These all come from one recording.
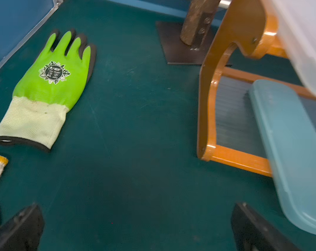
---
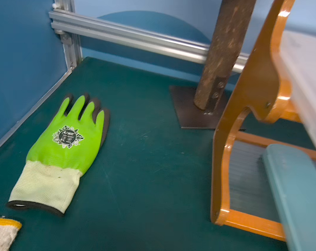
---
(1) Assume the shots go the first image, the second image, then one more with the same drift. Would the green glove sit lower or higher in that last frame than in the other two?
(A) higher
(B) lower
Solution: (B)
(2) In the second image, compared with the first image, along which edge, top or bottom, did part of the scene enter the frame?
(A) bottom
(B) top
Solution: (B)
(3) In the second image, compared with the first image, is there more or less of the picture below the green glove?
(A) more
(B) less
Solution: (B)
